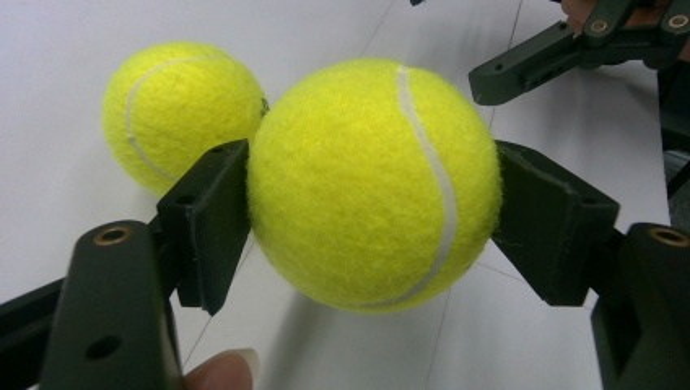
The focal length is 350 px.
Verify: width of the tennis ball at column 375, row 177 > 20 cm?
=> Nope
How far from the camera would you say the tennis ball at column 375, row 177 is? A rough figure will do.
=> 8 cm
